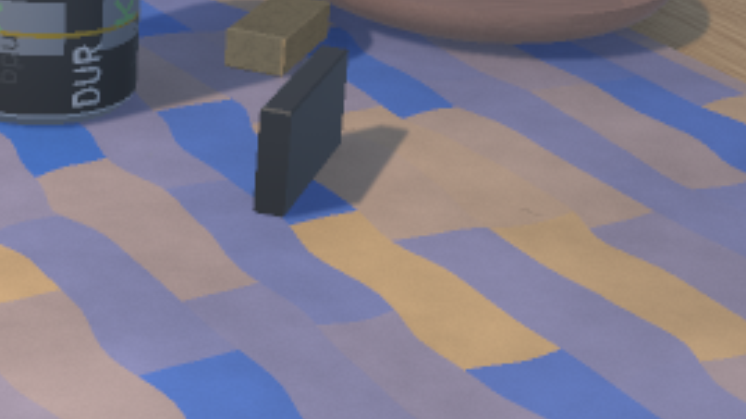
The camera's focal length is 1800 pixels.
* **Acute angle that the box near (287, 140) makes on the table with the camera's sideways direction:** 75°
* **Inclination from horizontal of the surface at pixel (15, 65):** 90°
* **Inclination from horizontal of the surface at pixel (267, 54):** 90°
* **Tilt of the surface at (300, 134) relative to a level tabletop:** 90°
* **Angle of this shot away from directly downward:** 66°
